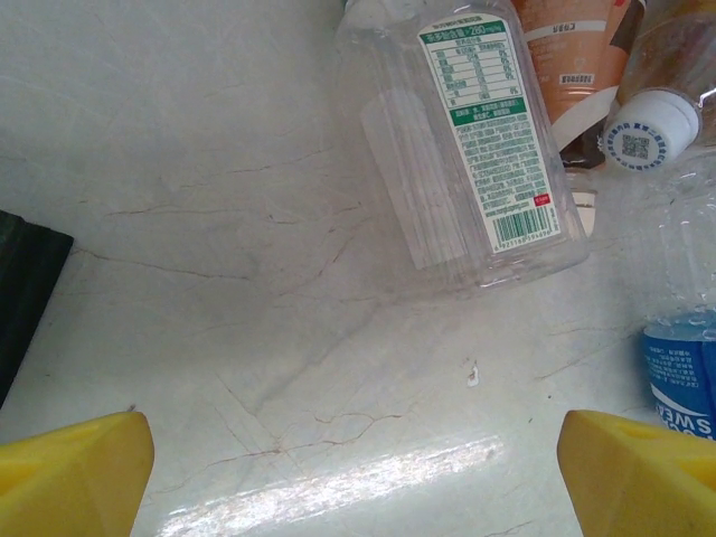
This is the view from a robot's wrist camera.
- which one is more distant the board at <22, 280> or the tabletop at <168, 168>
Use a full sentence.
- From the camera's viewpoint, the farther of the board at <22, 280> and the tabletop at <168, 168> is the tabletop.
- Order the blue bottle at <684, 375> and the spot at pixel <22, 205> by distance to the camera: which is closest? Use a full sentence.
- Comparing how far the blue bottle at <684, 375> and the spot at pixel <22, 205> are from the camera, the nearer is the spot at pixel <22, 205>.
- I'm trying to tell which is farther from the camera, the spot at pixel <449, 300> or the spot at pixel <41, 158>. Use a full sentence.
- From the camera's viewpoint, the farther of the spot at pixel <449, 300> and the spot at pixel <41, 158> is the spot at pixel <449, 300>.
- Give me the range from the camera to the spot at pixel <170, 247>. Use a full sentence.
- In this image, the depth of the spot at pixel <170, 247> is roughly 163 millimetres.
